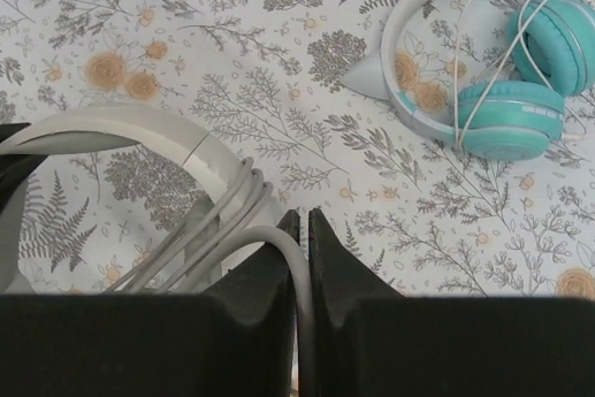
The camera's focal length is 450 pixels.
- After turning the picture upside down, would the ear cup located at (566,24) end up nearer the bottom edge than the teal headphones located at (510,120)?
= yes
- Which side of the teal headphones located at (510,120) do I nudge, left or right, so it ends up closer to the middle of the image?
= right
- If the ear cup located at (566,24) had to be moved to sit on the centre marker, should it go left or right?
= left
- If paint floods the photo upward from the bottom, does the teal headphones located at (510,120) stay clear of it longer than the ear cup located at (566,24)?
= no
